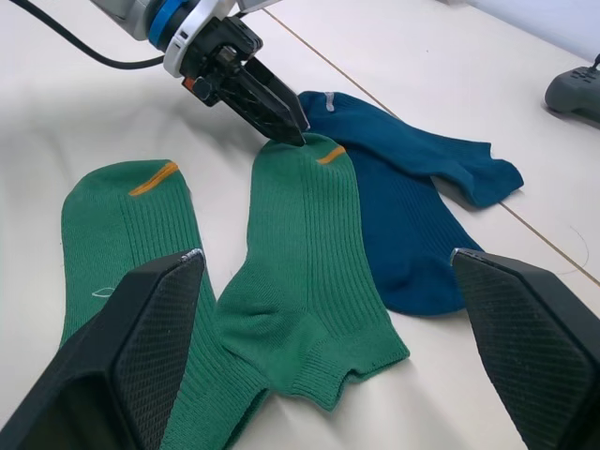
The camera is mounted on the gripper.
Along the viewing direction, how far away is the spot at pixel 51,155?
around 28.5 cm
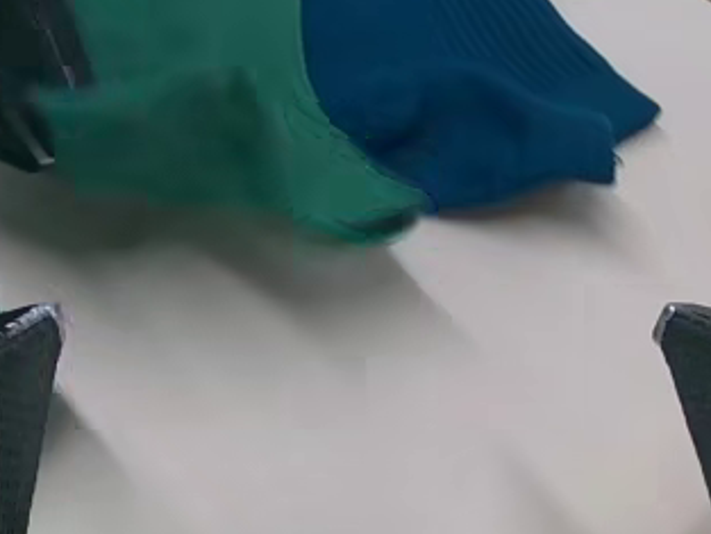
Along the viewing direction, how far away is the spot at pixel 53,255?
around 20.0 cm
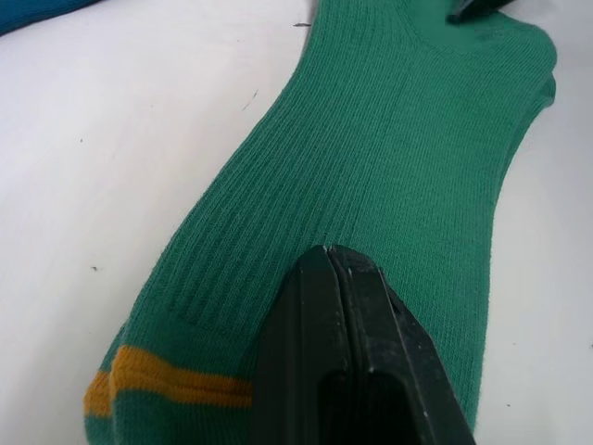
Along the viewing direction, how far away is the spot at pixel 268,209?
around 9.6 cm
